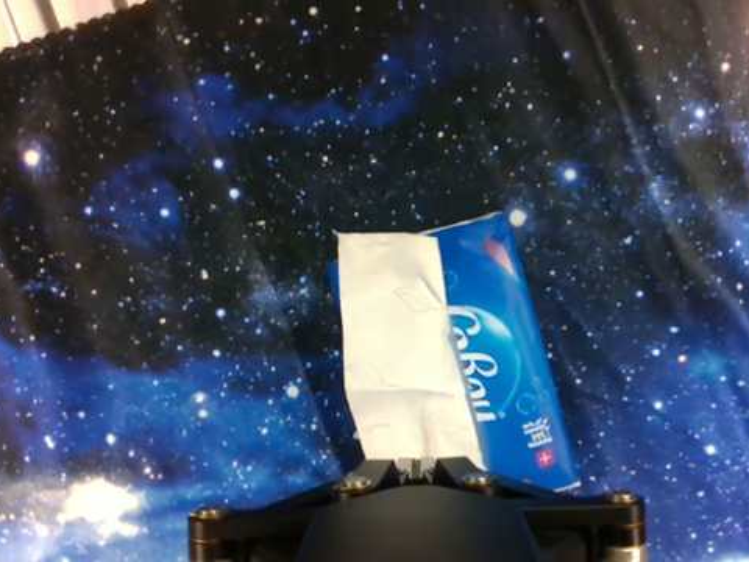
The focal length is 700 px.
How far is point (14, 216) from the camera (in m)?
0.388
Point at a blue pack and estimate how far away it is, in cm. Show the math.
Position in the image: (496, 330)
Edge pixels: (463, 369), (543, 348)
Size in the image = √((543 - 463)² + (369 - 348)²) = 83 px
True size ≈ 4.2 cm
Depth = focal length × true size / size in the image = 700 × 4.2 / 83 = 35.4 cm
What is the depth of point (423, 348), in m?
0.340
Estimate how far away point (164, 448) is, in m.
0.390
